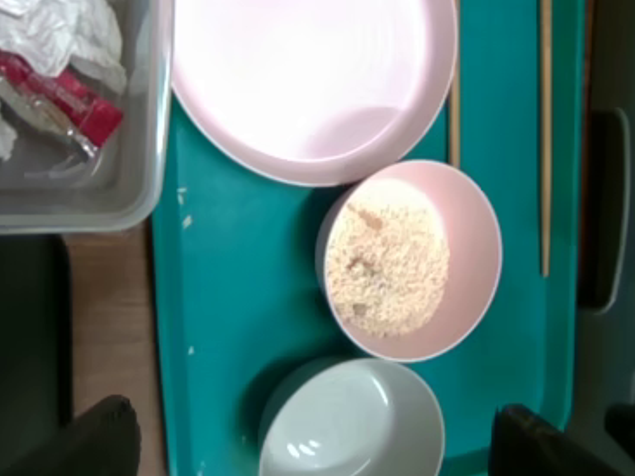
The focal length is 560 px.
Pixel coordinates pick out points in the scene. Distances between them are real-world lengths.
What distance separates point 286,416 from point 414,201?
16.2 cm

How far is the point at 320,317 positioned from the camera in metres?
0.37

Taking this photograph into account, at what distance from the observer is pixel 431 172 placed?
341 mm

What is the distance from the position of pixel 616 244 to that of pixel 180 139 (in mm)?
321

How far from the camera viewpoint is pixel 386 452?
1.250ft

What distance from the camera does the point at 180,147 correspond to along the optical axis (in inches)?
12.72

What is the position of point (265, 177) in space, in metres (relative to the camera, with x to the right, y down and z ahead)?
(-0.032, -0.037, 0.344)

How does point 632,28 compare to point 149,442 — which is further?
point 632,28

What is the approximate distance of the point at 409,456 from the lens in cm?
36.9

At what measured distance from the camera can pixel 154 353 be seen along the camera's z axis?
0.33 metres

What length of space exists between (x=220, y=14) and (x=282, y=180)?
3.94 inches

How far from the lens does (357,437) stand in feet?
1.26

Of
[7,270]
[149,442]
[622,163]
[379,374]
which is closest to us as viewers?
[7,270]

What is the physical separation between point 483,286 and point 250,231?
0.15 meters

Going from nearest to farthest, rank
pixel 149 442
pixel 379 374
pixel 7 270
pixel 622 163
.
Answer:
pixel 7 270 → pixel 149 442 → pixel 379 374 → pixel 622 163

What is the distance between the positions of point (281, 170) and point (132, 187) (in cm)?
11.9

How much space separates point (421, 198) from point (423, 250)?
0.03 meters

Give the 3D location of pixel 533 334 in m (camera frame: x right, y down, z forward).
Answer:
(0.166, 0.074, 0.433)

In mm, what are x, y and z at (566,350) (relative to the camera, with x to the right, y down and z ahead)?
(190, 86, 429)

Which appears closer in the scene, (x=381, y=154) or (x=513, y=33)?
(x=381, y=154)

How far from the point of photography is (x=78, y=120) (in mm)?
265

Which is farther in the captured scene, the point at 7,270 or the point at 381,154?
the point at 381,154

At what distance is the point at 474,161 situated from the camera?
395mm
